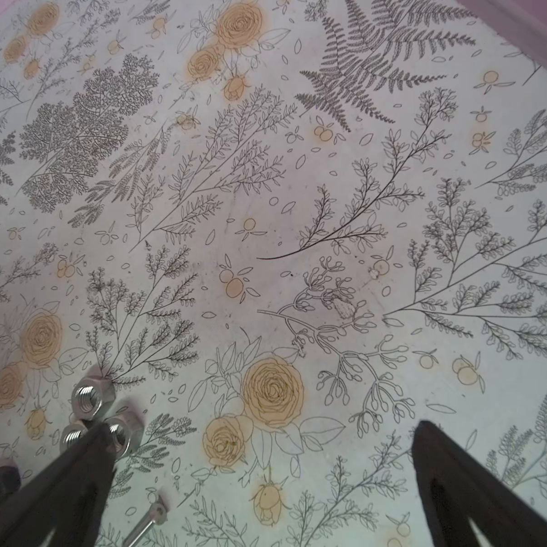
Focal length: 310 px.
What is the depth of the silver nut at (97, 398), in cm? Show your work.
Physical size ≈ 2.8 cm
Edge pixels: (71, 398), (114, 398)
Size in the image = 114 − 71 = 43 px
Distance from the camera = focal length × physical size / size in the image = 310 × 2.8 / 43 = 20.2 cm
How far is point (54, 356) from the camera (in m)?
0.231
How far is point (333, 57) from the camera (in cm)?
22.7
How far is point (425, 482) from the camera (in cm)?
9.0
